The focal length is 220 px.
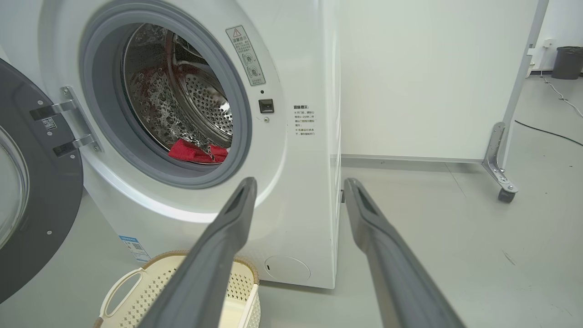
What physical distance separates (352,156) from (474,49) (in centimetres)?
52.4

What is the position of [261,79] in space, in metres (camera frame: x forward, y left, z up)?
(0.308, 0.038, 0.112)

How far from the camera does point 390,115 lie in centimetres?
81.9

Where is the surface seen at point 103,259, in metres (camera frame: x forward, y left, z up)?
(0.685, 0.583, -0.306)

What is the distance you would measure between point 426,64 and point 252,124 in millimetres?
651

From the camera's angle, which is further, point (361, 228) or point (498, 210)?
point (498, 210)

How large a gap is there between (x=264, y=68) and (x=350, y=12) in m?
0.543

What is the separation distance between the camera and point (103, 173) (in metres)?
0.466

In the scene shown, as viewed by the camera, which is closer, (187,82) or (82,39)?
(82,39)

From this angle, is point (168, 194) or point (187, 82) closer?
point (168, 194)

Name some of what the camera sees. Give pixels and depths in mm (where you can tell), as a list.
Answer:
- clothes (195,153): 501 mm
- basket (137,291): 457 mm
- dark bin (567,61)

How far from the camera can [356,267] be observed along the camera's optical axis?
0.579 metres

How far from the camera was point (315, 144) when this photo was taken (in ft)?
1.057

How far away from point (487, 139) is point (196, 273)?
3.371 ft

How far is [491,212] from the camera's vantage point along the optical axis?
69.0 cm

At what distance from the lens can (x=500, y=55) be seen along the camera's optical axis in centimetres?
63.4

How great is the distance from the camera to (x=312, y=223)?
406 millimetres

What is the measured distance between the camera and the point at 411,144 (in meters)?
0.861
